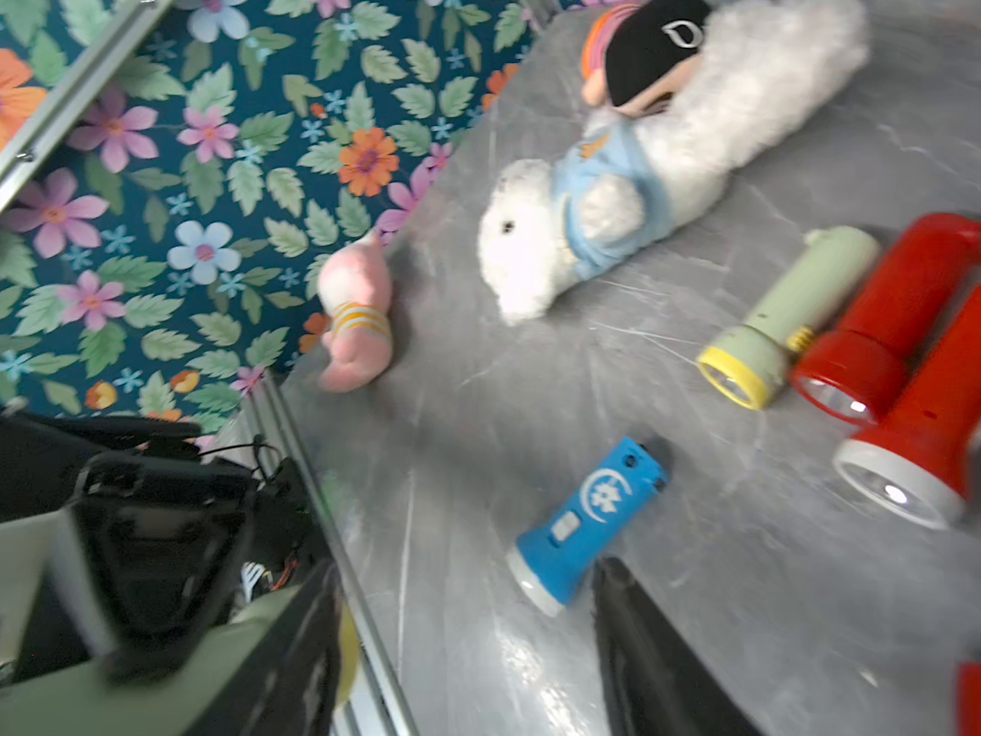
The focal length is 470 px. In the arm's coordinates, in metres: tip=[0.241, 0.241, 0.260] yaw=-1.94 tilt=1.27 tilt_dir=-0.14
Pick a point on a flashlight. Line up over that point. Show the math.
Flashlight: at (745, 362)
Spot straight below the gripper: (739, 698)
Error right in the image ≈ 0.068 m
Error up in the image ≈ 0.146 m
Image right, in the arm's axes = (cos(yaw), sin(yaw)) = (cos(-1.94), sin(-1.94)) = (-0.361, -0.933)
Image up, in the arm's axes = (-sin(yaw), cos(yaw)) = (0.933, -0.361)
Move = error right × image right + error up × image up = 0.068 × (-0.361, -0.933) + 0.146 × (0.933, -0.361) = (0.112, -0.116) m
New position = tip + move = (0.241, 0.241) + (0.112, -0.116) = (0.353, 0.125) m
Length of the move = √(0.112² + (-0.116)²) = 0.161 m
Lined up to begin with (within 0.02 m)? 0.161 ≥ 0.02, so no
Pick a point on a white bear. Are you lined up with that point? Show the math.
White bear: at (676, 148)
Spot straight below the gripper: (739, 698)
Error right in the image ≈ 0.084 m, ignoring height (the point only appears left of the landing spot because of the viewpoint)
Error up in the image ≈ 0.284 m
Image right, in the arm's axes = (cos(yaw), sin(yaw)) = (cos(-1.94), sin(-1.94)) = (-0.361, -0.933)
Image up, in the arm's axes = (-sin(yaw), cos(yaw)) = (0.933, -0.361)
Move = error right × image right + error up × image up = 0.084 × (-0.361, -0.933) + 0.284 × (0.933, -0.361) = (0.235, -0.181) m
New position = tip + move = (0.241, 0.241) + (0.235, -0.181) = (0.476, 0.060) m
Length of the move = √(0.235² + (-0.181)²) = 0.297 m
Lined up (within 0.02 m)? 0.297 ≥ 0.02, so no
